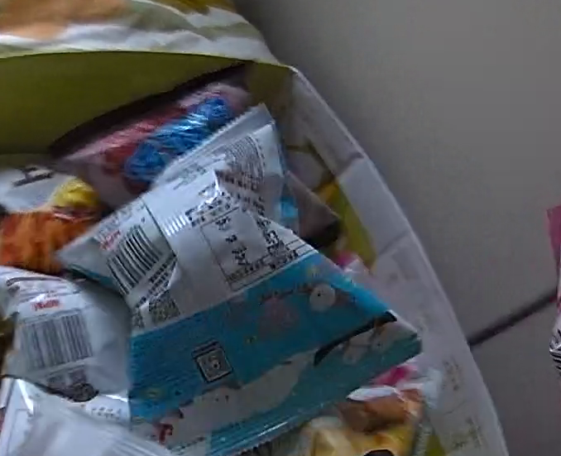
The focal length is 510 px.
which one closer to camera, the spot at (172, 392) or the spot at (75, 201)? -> spot at (172, 392)
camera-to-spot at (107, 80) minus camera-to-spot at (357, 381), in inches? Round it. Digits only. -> 4
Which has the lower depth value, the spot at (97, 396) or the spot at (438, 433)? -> spot at (97, 396)
